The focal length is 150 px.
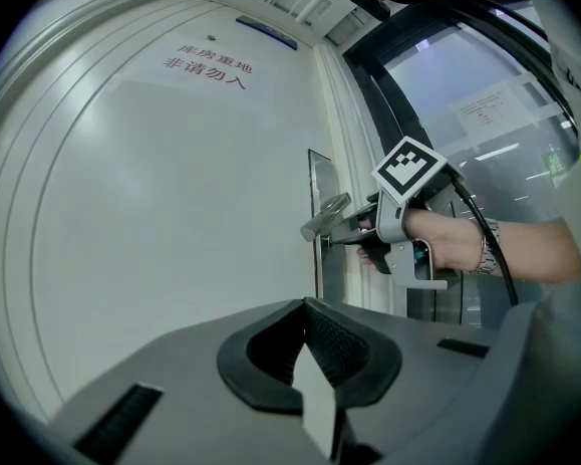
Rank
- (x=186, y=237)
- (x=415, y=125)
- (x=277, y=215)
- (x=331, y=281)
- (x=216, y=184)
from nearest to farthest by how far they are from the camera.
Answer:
(x=186, y=237)
(x=216, y=184)
(x=277, y=215)
(x=331, y=281)
(x=415, y=125)

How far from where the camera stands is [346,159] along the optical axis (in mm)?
330

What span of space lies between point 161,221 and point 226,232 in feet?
0.27

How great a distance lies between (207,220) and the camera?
7.21 inches

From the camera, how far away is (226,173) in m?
0.20

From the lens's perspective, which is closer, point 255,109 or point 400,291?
point 255,109

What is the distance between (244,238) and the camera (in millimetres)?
207

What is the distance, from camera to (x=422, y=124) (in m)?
0.45

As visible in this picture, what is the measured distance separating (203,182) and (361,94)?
0.91 metres

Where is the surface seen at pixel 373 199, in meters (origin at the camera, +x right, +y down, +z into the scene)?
(0.103, -0.041, 0.170)

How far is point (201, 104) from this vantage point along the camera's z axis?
0.618 ft

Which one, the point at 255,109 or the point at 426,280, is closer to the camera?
the point at 426,280

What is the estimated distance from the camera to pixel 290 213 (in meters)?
0.26

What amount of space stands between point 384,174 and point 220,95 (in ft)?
1.01

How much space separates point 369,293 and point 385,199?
0.749 feet

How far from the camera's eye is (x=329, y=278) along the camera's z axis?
27.2 centimetres

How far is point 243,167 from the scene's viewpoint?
221 mm

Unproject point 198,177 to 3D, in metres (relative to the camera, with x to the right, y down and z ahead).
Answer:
(-0.126, -0.074, 0.182)

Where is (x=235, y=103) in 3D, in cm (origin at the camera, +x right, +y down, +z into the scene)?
(-10.7, -23.9, 22.4)

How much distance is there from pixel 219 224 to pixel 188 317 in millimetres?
122

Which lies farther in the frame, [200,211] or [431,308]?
[431,308]

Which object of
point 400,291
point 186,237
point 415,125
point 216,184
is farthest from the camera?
point 415,125

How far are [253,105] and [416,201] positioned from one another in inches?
12.94
